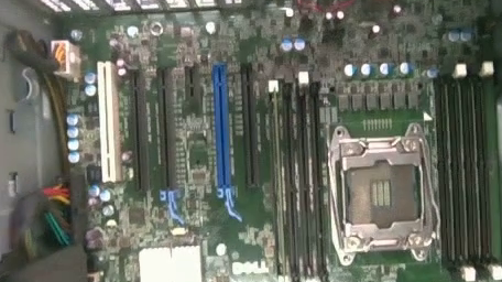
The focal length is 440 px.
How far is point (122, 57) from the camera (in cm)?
32.2
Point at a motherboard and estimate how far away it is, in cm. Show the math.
Position in the image: (284, 151)
Opposite edges: (89, 198), (496, 176)
Size in the image = sqrt((496 - 89)^2 + (198 - 176)^2) = 408 px
Real size ≈ 30.3 cm
Distance from the camera = focal length * real size / size in the image = 440 * 30.3 / 408 = 32.7 cm
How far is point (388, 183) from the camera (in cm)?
32.1
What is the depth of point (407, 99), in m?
0.321
